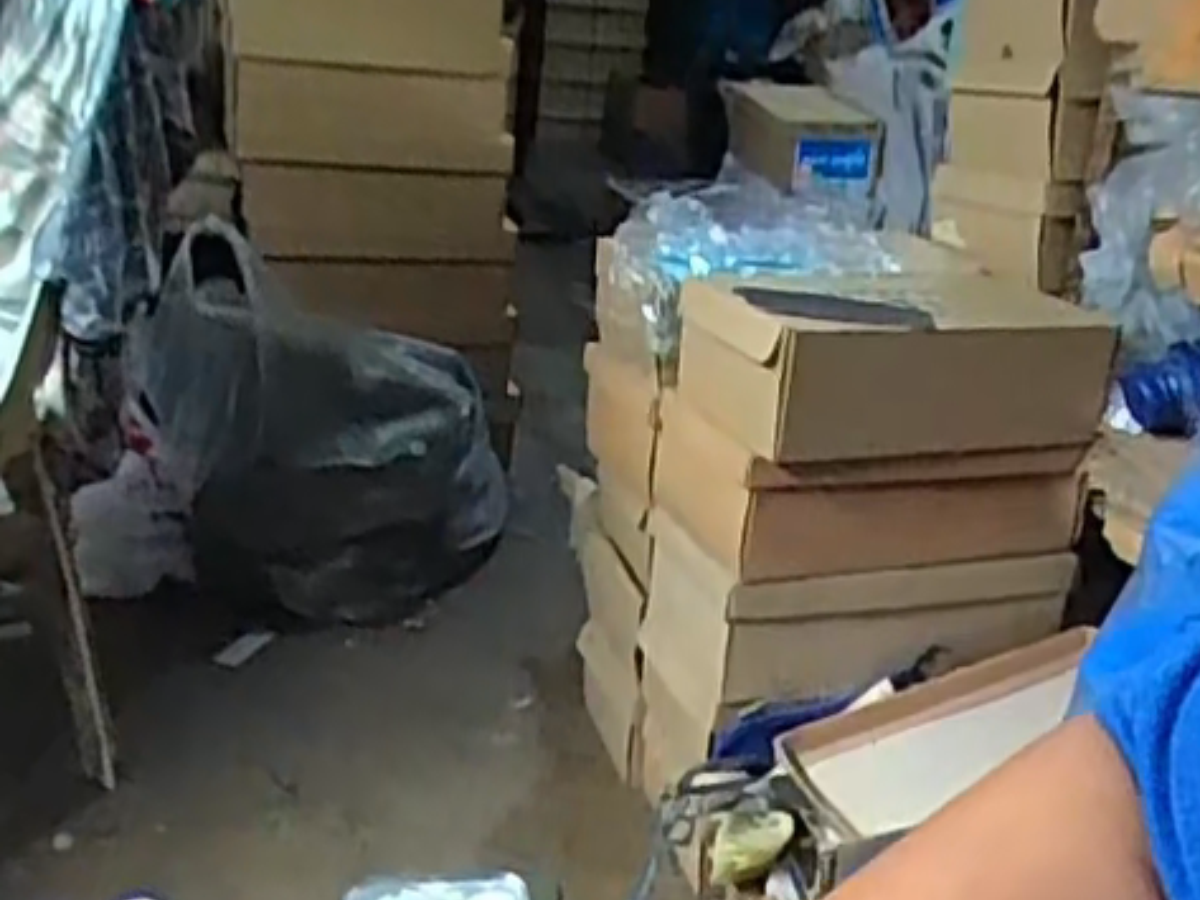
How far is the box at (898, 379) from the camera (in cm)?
115.8
